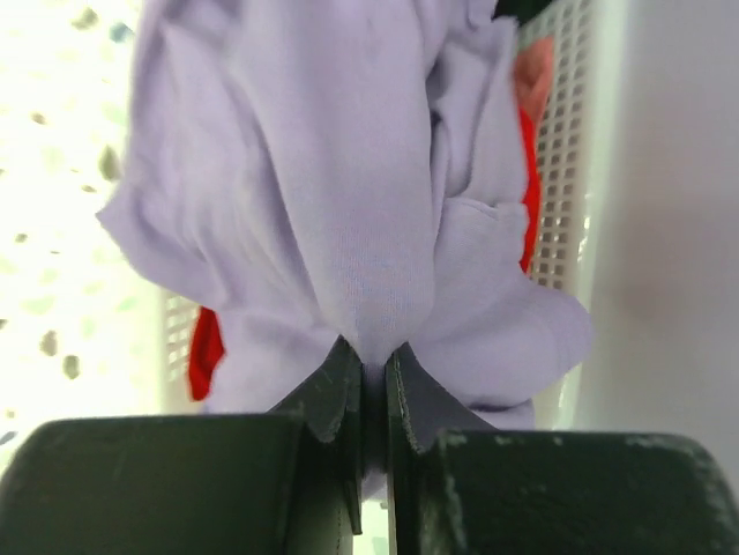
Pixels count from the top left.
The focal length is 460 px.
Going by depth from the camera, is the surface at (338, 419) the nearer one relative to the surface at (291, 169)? Yes
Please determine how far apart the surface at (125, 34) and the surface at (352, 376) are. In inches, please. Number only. 13.3
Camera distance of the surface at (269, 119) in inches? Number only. 6.0
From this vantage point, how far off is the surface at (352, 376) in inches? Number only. 4.0
